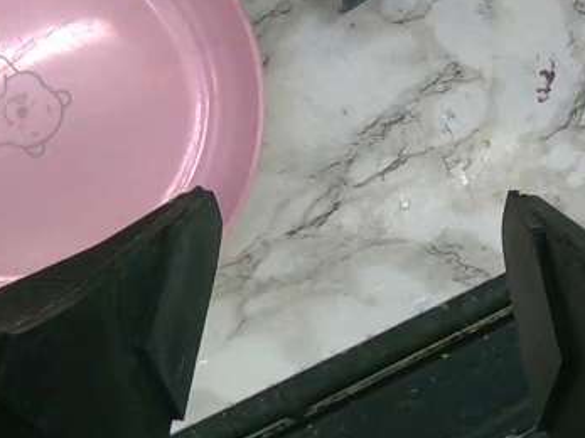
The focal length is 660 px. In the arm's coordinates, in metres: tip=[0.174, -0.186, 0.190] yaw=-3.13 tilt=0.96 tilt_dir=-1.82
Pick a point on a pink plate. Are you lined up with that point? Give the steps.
Pink plate: pixel (53, 71)
Going straight down, the gripper lands at: (249, 182)
Offset right in the picture ≈ -0.084 m
Offset up in the picture ≈ 0.048 m
Picture right, in the arm's axes = (cos(yaw), sin(yaw)) = (cos(-3.13), sin(-3.13)) = (-1.000, -0.012)
Picture up, in the arm's axes = (-sin(yaw), cos(yaw)) = (0.012, -1.000)
Move = offset right * picture right + offset up * picture up = -0.084 * (-1.000, -0.012) + 0.048 * (0.012, -1.000) = (0.085, -0.047) m
Goal = tip + move = (0.174, -0.186) + (0.085, -0.047) = (0.259, -0.233) m
Length of the move = sqrt(0.085^2 + (-0.047)^2) = 0.097 m
Lined up (within 0.02 m)? 0.097 >= 0.02, so no
